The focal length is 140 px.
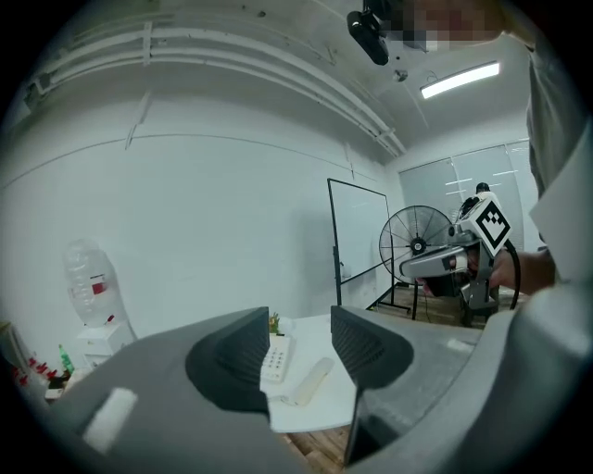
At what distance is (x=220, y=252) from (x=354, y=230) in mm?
1133

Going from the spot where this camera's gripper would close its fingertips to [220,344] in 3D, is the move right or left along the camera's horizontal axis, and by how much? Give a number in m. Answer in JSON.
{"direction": "left", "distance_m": 0.049}

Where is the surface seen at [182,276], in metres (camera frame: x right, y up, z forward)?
(-0.756, -0.247, 0.748)

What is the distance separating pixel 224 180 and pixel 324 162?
117.5cm

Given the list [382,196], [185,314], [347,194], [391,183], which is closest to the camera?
[185,314]

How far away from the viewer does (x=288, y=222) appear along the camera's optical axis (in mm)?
1222

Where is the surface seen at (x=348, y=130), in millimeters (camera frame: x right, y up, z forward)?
(883, 1891, 2006)

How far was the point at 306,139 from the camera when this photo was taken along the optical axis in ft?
4.685

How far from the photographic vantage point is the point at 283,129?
4.164 feet

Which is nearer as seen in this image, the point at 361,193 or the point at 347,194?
the point at 347,194

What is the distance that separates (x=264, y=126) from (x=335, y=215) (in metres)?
1.128

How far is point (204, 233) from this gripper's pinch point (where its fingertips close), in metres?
0.987

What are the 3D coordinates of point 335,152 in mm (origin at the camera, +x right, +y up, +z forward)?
(516, 1194, 1707)

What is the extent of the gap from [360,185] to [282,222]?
1.484 meters

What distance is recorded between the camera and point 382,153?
2.551m

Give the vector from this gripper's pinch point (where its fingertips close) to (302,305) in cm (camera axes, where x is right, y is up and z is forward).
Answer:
(3.2, -58.0, 112.9)

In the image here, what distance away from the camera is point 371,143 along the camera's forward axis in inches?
96.04

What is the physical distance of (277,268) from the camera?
1.133 meters

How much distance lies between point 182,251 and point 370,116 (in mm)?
2443

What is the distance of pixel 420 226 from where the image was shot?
1.074 metres

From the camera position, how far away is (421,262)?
178 mm

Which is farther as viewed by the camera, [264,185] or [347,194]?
[347,194]

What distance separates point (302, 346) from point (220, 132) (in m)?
1.579

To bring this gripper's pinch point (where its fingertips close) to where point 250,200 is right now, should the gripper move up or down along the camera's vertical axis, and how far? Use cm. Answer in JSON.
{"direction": "up", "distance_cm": 35.6}

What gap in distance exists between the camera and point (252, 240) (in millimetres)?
1035

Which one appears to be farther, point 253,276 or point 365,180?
point 365,180

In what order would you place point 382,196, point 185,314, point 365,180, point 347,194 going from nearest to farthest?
point 185,314 → point 347,194 → point 382,196 → point 365,180
